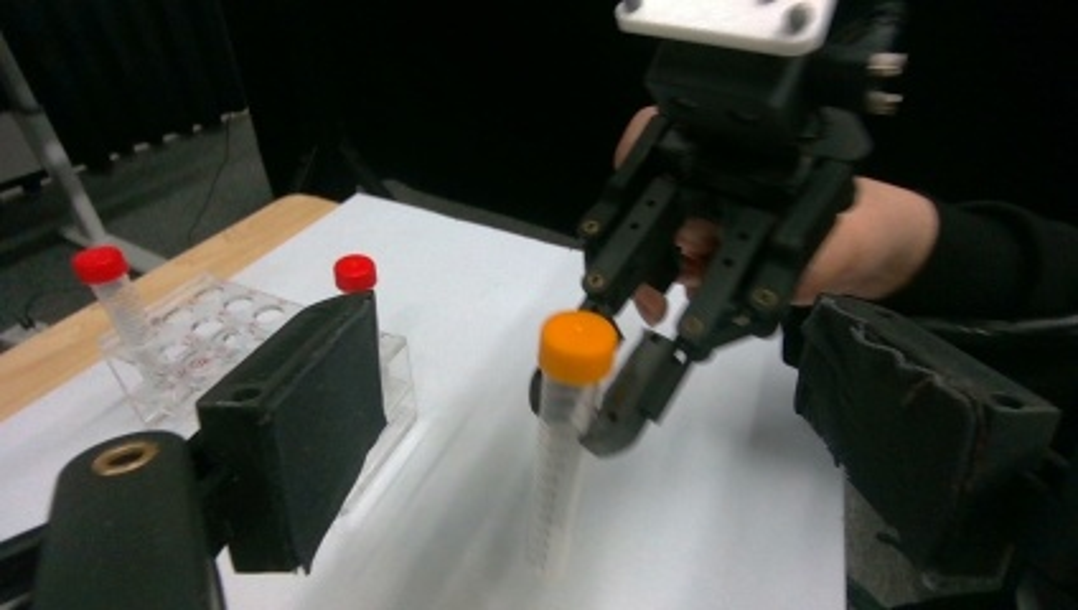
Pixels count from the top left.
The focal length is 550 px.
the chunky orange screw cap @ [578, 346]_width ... 1.9 cm.
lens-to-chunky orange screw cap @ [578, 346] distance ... 14.3 cm.
